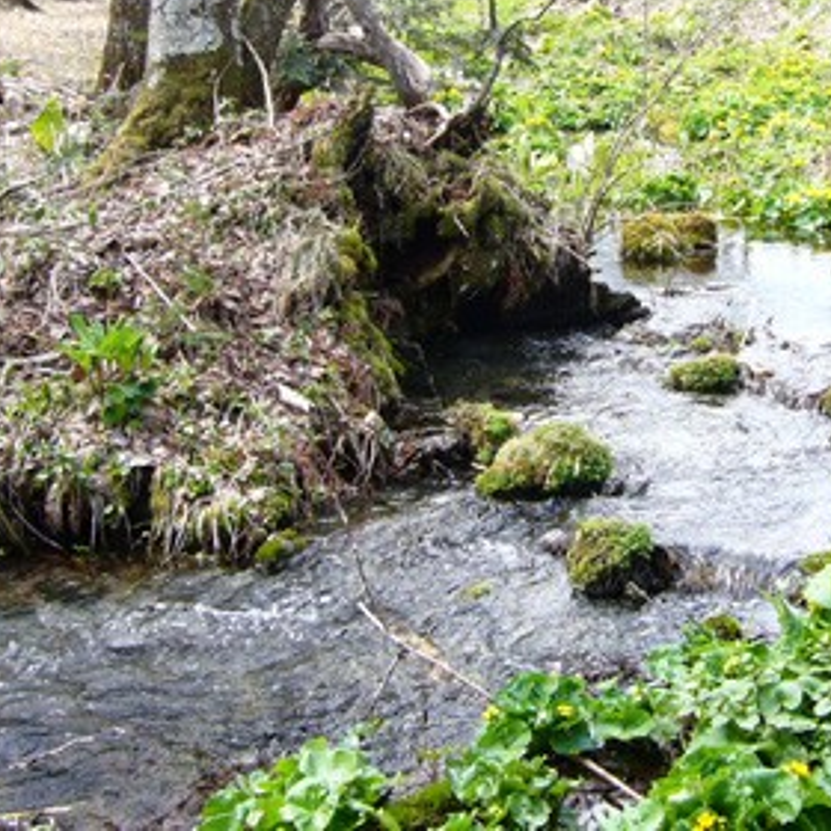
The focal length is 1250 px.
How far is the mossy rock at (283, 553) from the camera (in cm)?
502.0
